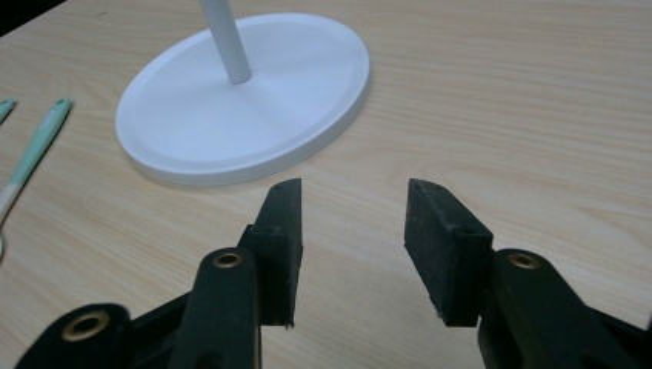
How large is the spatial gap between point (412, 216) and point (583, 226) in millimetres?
123

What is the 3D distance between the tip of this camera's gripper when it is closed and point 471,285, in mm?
48

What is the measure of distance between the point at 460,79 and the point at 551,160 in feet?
0.30

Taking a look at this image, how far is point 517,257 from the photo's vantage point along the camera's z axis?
0.07m

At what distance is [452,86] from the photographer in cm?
24.5

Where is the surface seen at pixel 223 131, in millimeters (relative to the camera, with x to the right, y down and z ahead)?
(-72, -37, 237)

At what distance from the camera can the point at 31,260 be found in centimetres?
20.6

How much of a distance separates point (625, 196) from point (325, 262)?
6.30 inches

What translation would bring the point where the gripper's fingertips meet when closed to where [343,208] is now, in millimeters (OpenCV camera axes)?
(2, 7, 82)

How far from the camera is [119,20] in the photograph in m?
0.42

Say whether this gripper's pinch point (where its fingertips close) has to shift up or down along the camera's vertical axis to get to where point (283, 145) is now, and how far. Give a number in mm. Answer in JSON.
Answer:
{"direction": "up", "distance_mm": 32}

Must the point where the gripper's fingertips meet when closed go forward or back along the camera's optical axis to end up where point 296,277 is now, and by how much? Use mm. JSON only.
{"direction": "back", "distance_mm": 30}

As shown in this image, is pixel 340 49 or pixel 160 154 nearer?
pixel 160 154

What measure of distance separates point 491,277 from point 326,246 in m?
0.12

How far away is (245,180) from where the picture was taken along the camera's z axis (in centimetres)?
21.7

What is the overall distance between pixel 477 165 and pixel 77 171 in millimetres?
282

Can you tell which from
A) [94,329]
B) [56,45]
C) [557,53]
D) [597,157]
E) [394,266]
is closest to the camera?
[94,329]

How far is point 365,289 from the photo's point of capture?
164 millimetres

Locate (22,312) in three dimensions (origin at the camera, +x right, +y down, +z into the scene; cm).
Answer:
(-16.8, 7.1, 18.4)

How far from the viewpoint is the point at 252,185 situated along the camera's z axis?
21.5 cm

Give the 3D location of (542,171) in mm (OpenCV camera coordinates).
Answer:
(123, -7, 189)

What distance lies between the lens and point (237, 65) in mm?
259

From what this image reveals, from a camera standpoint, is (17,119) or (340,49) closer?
(340,49)

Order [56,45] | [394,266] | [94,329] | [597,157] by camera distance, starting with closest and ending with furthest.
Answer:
[94,329]
[394,266]
[597,157]
[56,45]

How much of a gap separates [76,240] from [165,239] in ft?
0.20

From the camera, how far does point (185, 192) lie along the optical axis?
0.22 metres

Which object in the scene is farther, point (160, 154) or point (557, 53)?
point (557, 53)
